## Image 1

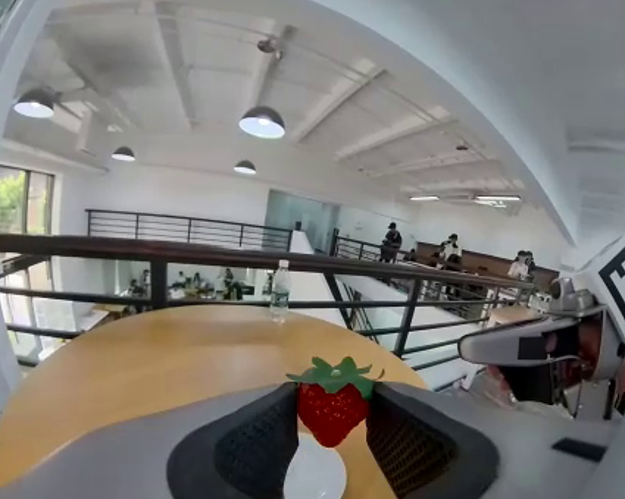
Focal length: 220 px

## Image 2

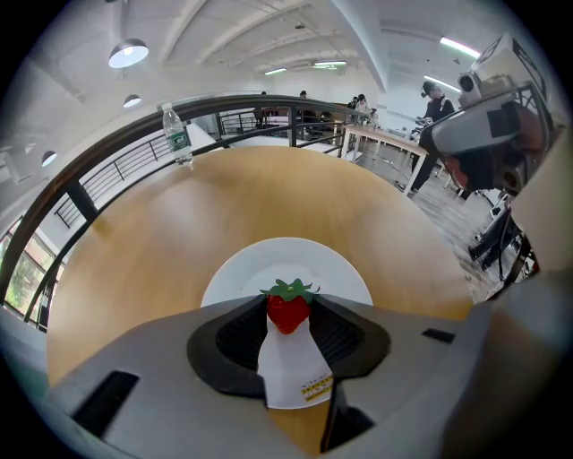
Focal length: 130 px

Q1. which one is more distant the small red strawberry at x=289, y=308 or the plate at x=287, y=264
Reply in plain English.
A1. Out of the small red strawberry at x=289, y=308 and the plate at x=287, y=264, the one further from the camera is the plate.

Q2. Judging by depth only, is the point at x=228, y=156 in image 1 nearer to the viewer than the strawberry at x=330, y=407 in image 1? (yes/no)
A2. No.

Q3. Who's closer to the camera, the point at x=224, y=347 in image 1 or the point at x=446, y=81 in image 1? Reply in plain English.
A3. Of the point at x=224, y=347 in image 1 and the point at x=446, y=81 in image 1, nearest the camera position is the point at x=224, y=347 in image 1.

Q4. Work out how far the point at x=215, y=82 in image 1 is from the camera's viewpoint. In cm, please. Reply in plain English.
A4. Relative to the camera, the point at x=215, y=82 in image 1 sits at a depth of 361 centimeters.

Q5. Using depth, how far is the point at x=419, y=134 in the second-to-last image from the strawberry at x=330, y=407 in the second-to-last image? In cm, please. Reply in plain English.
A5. The point at x=419, y=134 in the second-to-last image and the strawberry at x=330, y=407 in the second-to-last image sit about 532 centimeters from each other.

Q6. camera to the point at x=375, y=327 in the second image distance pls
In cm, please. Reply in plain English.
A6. Along the camera's viewing axis, the point at x=375, y=327 in the second image is 4 centimeters out.

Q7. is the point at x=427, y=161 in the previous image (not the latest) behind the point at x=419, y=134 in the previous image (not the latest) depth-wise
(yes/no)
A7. Yes.

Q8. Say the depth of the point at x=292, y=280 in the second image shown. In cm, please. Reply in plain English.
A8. The range from the camera to the point at x=292, y=280 in the second image shown is 13 centimeters.

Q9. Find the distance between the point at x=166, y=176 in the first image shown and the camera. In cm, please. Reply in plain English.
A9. The point at x=166, y=176 in the first image shown appears at a camera distance of 520 centimeters.

